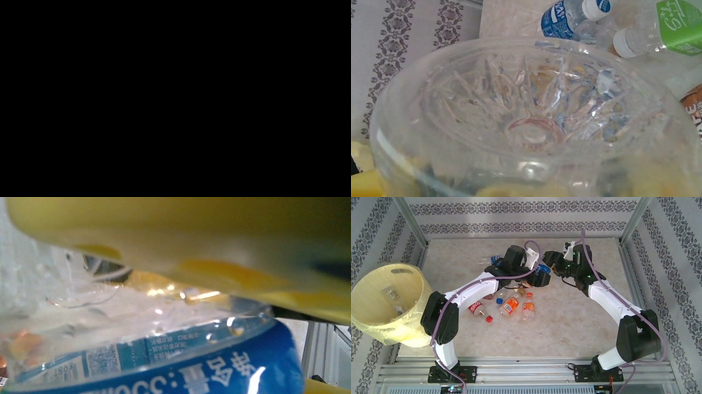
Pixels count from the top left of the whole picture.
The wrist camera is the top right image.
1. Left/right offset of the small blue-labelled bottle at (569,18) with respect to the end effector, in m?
Right: 0.070 m.
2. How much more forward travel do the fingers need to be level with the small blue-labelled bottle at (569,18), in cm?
30.2 cm.
